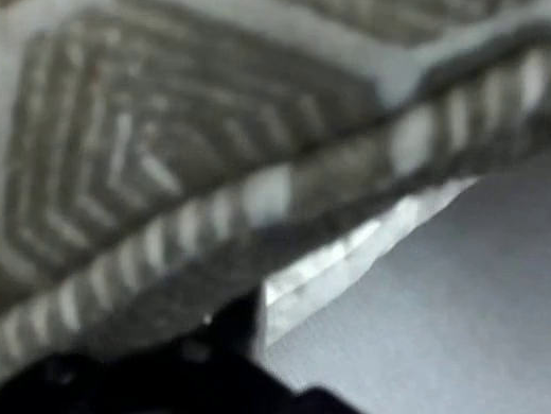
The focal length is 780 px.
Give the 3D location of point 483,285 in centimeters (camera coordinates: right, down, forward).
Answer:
(12.2, 4.6, 44.9)

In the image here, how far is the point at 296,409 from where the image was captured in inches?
3.74

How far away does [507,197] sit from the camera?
1.466 ft

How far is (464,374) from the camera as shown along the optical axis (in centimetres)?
45.1

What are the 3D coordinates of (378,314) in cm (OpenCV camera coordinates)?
(5.9, 6.2, 44.3)

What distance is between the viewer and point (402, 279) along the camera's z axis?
0.45 metres

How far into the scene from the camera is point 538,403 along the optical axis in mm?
459

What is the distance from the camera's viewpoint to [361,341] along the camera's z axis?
0.44m

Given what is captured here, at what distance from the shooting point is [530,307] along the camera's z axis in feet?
1.49

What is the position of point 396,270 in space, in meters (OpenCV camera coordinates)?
(0.070, 0.036, 0.444)

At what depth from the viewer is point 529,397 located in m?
0.46

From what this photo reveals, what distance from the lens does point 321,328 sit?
1.435 feet
